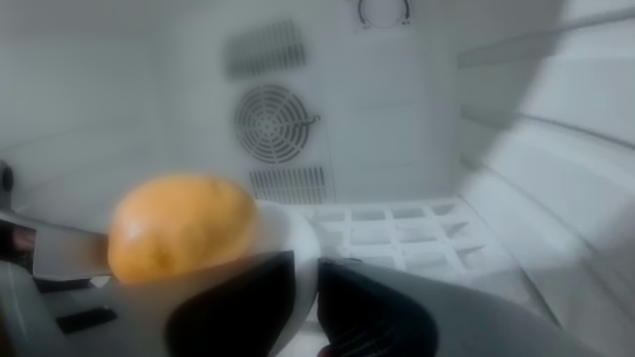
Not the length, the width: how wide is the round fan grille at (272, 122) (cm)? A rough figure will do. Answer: 8 centimetres
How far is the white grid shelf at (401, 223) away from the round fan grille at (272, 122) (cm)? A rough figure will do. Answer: 14 centimetres
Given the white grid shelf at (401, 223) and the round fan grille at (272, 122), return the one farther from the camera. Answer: the round fan grille
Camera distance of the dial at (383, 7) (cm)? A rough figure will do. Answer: 15 centimetres
